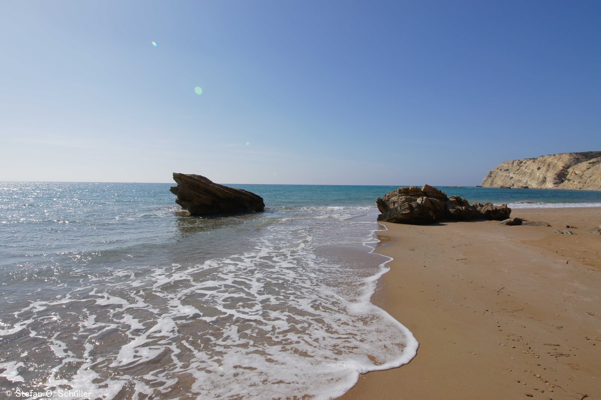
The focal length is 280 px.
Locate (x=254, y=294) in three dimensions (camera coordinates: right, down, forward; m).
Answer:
(-1.07, 2.19, 6.36)

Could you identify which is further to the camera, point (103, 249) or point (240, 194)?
point (240, 194)

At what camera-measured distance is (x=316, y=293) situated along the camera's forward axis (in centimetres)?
636

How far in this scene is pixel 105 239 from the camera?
1243cm

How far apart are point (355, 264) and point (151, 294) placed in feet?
18.6

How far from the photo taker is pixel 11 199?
41.1m

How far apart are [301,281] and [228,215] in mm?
18070

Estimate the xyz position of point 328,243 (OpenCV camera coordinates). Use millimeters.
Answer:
(1230, 1916, 12117)

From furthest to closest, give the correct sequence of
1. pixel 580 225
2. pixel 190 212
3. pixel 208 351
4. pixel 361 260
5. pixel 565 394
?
pixel 190 212, pixel 580 225, pixel 361 260, pixel 208 351, pixel 565 394

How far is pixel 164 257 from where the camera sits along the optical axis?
31.4 ft

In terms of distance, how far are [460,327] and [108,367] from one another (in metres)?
5.31

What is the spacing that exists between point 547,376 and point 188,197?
77.8 ft

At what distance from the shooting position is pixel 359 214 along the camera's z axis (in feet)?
80.8

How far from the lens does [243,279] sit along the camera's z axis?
7.42 meters

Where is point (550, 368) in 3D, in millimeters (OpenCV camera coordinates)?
(3114, 2101, 3434)

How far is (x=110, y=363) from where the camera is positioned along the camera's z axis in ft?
12.5

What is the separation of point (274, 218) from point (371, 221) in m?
7.37

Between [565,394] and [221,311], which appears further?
[221,311]

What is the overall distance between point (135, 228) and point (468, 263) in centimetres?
1612

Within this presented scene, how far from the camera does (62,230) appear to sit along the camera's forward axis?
1462cm

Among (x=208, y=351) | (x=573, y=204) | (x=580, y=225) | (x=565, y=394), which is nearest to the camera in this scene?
(x=565, y=394)

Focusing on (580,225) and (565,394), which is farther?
(580,225)

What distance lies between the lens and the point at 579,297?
5.63 metres
